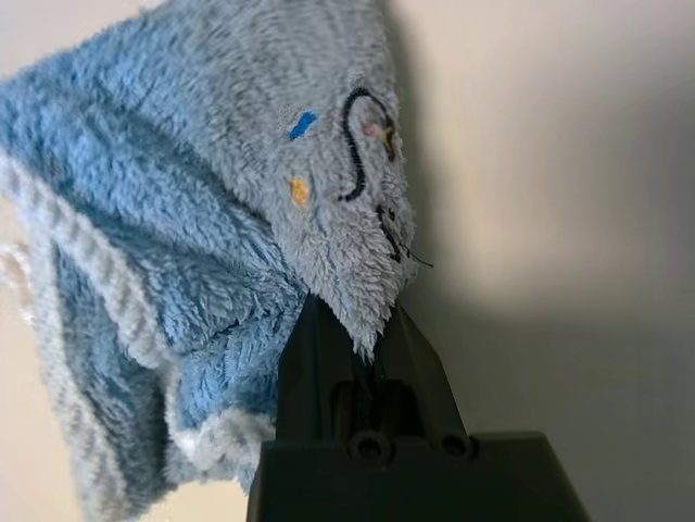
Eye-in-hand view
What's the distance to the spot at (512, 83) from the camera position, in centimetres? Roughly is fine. 12 centimetres
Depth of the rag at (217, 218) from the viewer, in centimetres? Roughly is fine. 11 centimetres
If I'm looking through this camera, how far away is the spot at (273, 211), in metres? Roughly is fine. 0.11 metres
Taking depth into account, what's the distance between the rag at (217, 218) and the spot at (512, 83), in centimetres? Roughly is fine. 9 centimetres
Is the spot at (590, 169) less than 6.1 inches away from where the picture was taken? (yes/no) yes
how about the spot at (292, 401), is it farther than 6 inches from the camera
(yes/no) no
